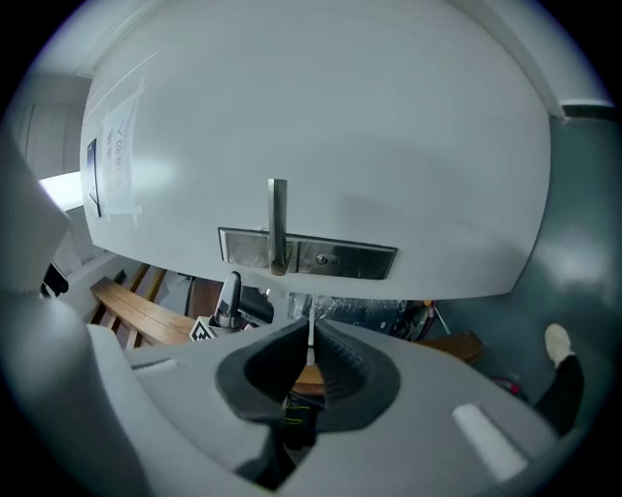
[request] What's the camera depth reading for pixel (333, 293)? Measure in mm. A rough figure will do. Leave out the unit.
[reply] 298
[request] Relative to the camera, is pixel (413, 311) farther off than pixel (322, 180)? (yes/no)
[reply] Yes
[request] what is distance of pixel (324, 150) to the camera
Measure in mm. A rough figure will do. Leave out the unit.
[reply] 193
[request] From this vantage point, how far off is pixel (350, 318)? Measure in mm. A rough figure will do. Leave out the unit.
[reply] 784
